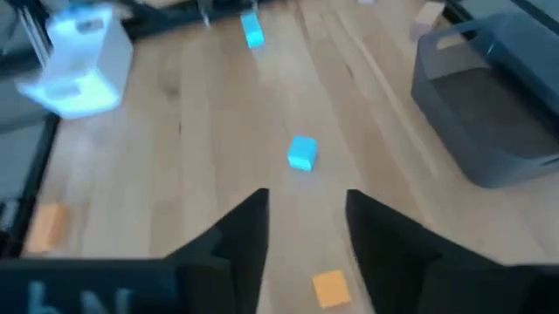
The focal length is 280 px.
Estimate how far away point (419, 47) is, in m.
0.362
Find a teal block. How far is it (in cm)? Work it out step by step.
Location: (301, 153)
Edge pixels: (298, 168), (306, 137)
Size in the image = √((306 − 298)² + (168 − 137)²) = 32 px
Real size ≈ 4.2 cm
Distance from the camera = focal length × real size / size in the image = 280 × 4.2 / 32 = 36.8 cm
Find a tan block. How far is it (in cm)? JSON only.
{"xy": [428, 17], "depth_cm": 45.8}
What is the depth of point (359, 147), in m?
0.383
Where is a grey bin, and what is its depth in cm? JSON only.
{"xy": [486, 87], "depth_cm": 39.8}
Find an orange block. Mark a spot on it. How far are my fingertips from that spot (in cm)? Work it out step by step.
Where the fingertips would meet: at (305, 206), depth ≈ 10.9 cm
Orange block: at (330, 287), depth ≈ 27.9 cm
Ahead = object depth − fingertip depth = 27.9 − 10.9 = 17.0 cm
Right of the fingertips ≈ 4.1 cm
Down from the fingertips ≈ 11.0 cm
Straight-line distance = √(ahead² + right² + down²) = √(17.0² + 4.1² + 11.0²) = 20.7 cm
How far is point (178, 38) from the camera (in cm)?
58.7
